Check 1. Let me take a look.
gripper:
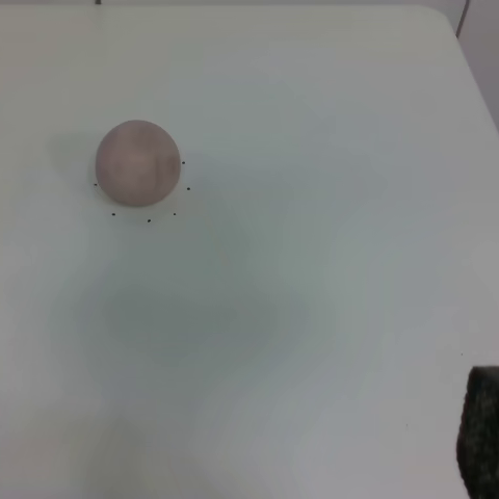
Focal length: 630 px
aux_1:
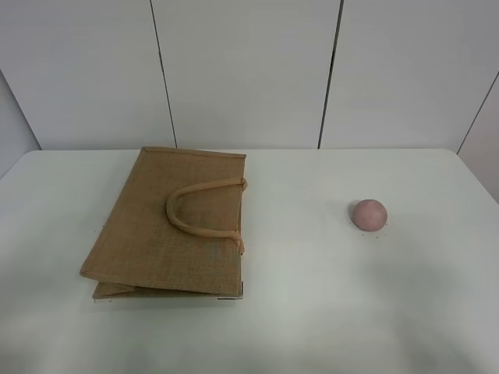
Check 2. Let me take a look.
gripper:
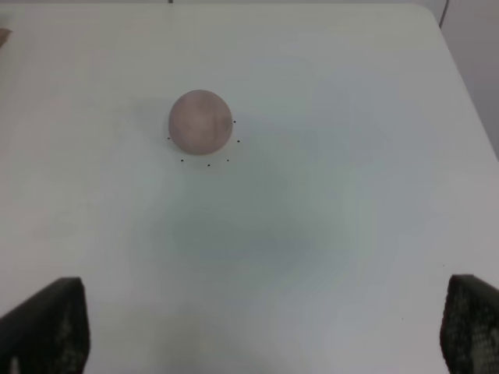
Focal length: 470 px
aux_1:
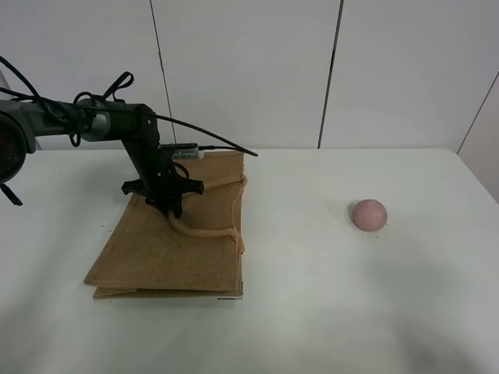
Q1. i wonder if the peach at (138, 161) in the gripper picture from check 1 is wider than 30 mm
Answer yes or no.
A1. Yes.

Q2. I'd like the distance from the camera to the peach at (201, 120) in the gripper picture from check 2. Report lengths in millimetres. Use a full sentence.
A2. From the look of it, the peach at (201, 120) in the gripper picture from check 2 is 468 mm from the camera.

